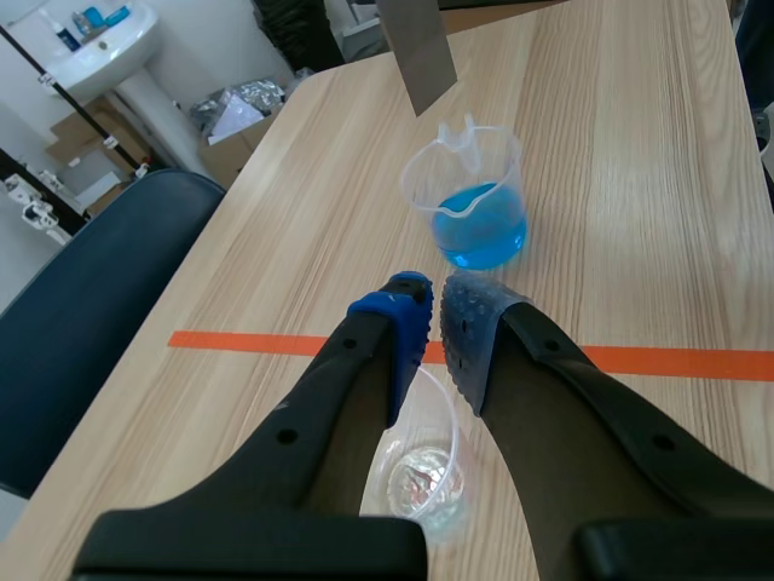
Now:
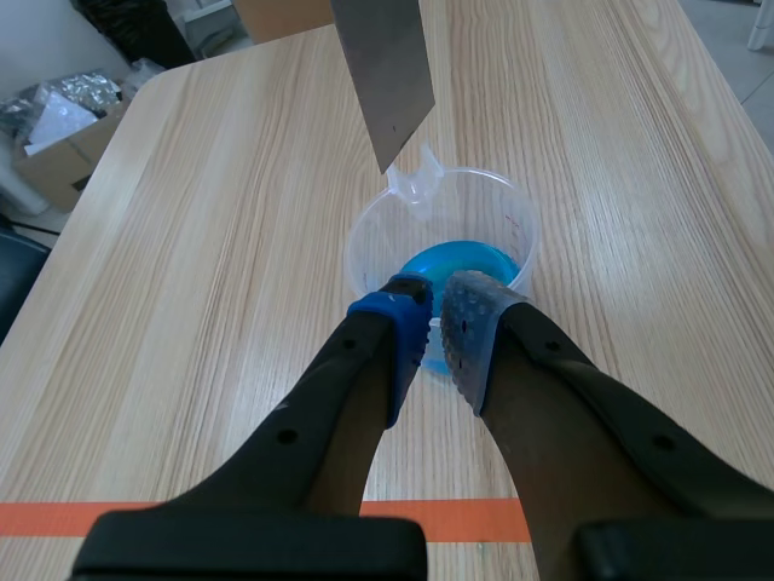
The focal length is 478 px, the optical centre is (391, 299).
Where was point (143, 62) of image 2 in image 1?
[305, 71]
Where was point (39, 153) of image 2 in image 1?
[217, 143]
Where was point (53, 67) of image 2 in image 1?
[236, 74]
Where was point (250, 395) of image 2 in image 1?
[338, 279]
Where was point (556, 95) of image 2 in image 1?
[601, 88]
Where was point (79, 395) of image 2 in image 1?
[234, 276]
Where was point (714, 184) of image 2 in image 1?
[699, 154]
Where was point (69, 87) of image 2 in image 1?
[246, 91]
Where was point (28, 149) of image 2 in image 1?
[210, 140]
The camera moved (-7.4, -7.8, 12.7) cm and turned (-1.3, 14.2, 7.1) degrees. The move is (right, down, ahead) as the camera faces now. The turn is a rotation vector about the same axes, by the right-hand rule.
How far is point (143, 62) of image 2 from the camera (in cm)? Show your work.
Same point in image 1: (305, 71)
Lens distortion: small
With the camera's turn undone = (305, 71) rotated by (1.3, -14.2, -7.1) degrees = (140, 58)
Disparity in y = 58 - 62 = -4 px, too small to triangulate
Estimated depth ~ 213.8 cm
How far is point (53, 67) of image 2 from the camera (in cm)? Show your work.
Same point in image 1: (236, 74)
Lens distortion: small
With the camera's turn undone = (236, 74) rotated by (1.3, -14.2, -7.1) degrees = (55, 62)
Disparity in y = 62 - 67 = -5 px, too small to triangulate
Estimated depth ~ 193.4 cm
